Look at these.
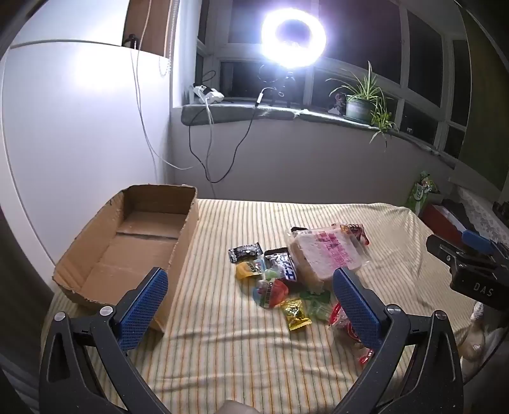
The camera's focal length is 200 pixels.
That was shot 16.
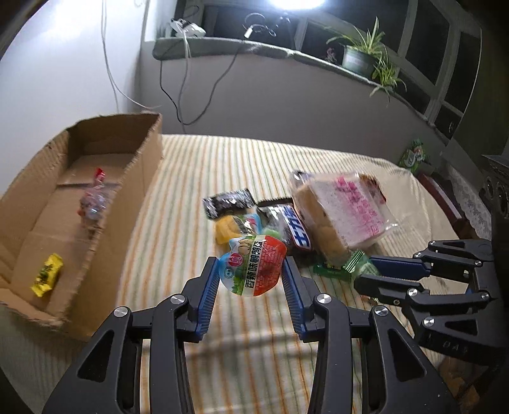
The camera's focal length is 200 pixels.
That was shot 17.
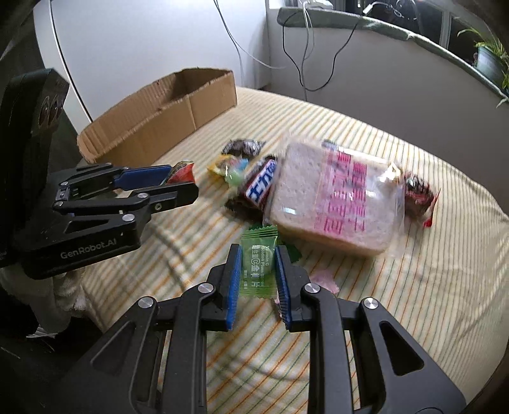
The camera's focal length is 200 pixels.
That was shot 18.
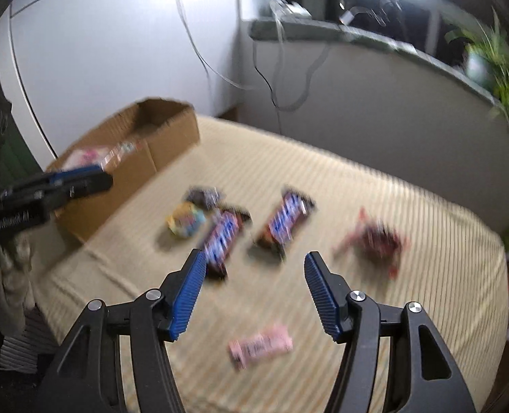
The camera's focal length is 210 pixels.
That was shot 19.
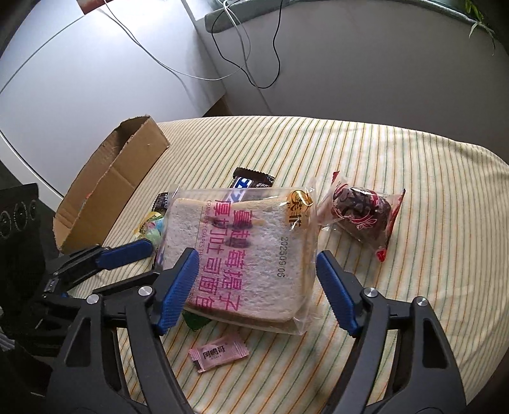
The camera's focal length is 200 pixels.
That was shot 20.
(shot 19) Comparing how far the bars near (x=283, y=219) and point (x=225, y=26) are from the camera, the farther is point (x=225, y=26).
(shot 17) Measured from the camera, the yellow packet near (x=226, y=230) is 0.17 m away.
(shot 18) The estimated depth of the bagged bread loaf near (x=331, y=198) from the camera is 0.14 m.
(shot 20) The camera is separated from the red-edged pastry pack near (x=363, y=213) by 0.11 m.
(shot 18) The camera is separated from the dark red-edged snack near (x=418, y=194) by 0.14 m.
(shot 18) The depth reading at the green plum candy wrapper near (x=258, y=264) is 0.12 m.
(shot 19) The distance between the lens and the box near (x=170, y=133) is 0.26 m.
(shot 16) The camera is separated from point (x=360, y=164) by 0.73 m.
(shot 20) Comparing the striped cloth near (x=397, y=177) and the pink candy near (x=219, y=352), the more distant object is the striped cloth.
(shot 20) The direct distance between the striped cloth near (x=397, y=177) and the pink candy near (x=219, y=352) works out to 0.21 m.
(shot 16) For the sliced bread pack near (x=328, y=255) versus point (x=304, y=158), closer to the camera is the sliced bread pack near (x=328, y=255).
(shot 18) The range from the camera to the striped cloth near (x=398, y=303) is 0.11 m.
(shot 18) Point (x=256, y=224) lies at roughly 0.17 m from the camera.
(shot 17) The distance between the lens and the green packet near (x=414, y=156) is 0.67 m.
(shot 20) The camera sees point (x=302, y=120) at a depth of 0.23 m.
